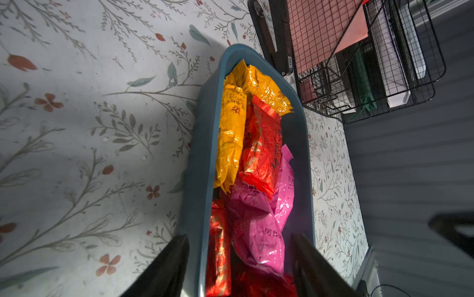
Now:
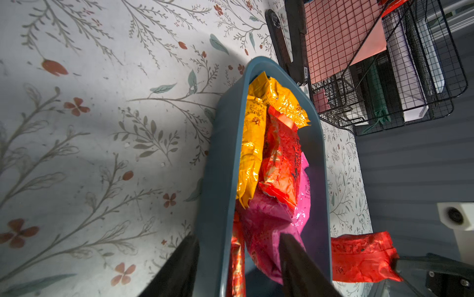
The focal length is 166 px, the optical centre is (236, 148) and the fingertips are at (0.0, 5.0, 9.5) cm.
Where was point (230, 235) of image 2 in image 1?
[209, 220]
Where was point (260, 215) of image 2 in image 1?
[242, 205]
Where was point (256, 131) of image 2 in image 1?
[236, 119]
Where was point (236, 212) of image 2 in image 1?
[220, 200]
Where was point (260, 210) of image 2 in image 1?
[242, 200]
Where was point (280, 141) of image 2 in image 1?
[261, 132]
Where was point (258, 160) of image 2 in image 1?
[239, 147]
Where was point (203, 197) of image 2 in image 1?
[186, 188]
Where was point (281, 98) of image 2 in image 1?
[262, 86]
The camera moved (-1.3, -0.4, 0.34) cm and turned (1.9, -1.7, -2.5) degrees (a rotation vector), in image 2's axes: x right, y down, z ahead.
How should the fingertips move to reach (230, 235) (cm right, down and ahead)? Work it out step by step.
Same point in image 1: (209, 220)
Lens distortion: small
With the camera's turn undone = (209, 220) rotated by (-1.9, 1.7, 2.5) degrees = (210, 225)
Shift in x = 210 − 230 = -20 px
Pixels from centre = 210 − 236 = -26 px
Depth = (focal length × move right − pixels from centre × move ahead) ÷ shift = (166 × (-1.3) − (-26) × 0.34) ÷ (-20) = (-215.8 − (-8.84)) ÷ (-20) = -206.96 ÷ (-20) = 10.3 cm
Right of the camera ≈ -0.3 cm
Down from the camera ≈ 5.0 cm
From the fingertips = (right, down, depth) − fingertips = (-0.3, 5.0, 10.3) − (0.0, 5.0, 9.5) = (-0.3, 0.0, 0.8) cm
Is that point where the fingertips would close? maybe
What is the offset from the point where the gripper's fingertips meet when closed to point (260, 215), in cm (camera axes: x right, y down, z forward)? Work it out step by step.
Same point in image 1: (242, 205)
Lens distortion: small
With the camera's turn undone = (242, 205) rotated by (-1.9, 1.7, 2.5) degrees = (244, 212)
Shift in x = 244 − 260 = -16 px
Pixels from centre = 244 − 236 = 8 px
Depth = (focal length × move right − pixels from centre × move ahead) ÷ shift = (166 × (-1.3) − 8 × 0.34) ÷ (-16) = (-215.8 − 2.72) ÷ (-16) = -218.52 ÷ (-16) = 13.7 cm
Right of the camera ≈ 2.0 cm
Down from the camera ≈ 5.2 cm
From the fingertips = (right, down, depth) − fingertips = (2.0, 5.2, 13.7) − (0.0, 5.0, 9.5) = (2.0, 0.2, 4.2) cm
Is that point where the fingertips would close? no
